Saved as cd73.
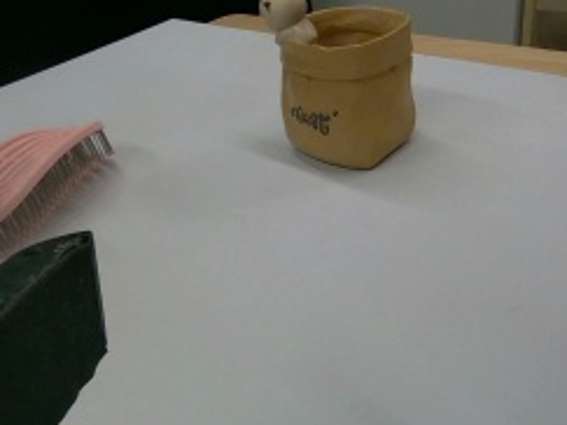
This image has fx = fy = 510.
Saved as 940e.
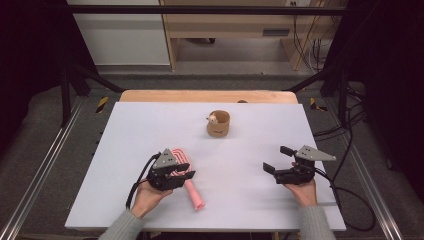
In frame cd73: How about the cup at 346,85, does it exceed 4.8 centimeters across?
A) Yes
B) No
A)
